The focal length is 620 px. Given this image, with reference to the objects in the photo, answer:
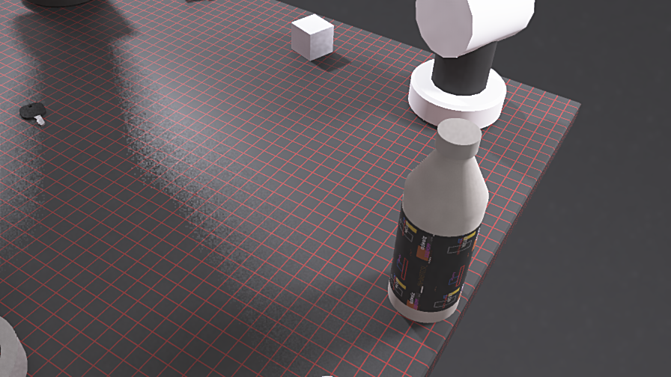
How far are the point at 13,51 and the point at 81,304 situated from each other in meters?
0.44

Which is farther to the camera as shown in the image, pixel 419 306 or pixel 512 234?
pixel 512 234

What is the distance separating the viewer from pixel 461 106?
2.275 ft

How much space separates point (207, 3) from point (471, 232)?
0.63m

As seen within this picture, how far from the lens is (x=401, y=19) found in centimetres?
233.4

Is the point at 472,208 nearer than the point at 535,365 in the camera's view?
Yes

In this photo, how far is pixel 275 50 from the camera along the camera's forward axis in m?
0.83

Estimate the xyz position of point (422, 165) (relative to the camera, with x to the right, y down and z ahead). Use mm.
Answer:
(62, -16, 446)

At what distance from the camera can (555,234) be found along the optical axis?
154.6 cm

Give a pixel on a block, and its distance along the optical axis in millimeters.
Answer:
(312, 37), 792 millimeters

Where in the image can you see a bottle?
(439, 225)

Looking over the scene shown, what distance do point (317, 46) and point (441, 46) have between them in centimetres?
19.9

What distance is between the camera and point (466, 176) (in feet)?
1.41

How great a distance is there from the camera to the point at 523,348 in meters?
1.30

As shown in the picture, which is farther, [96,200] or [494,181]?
[494,181]

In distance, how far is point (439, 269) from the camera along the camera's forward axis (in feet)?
1.55

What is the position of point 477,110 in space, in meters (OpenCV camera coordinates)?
(0.158, -0.087, 0.695)

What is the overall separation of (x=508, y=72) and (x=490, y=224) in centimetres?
159.8

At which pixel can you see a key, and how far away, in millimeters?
[34,112], 703 millimeters

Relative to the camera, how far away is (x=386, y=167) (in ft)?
2.18
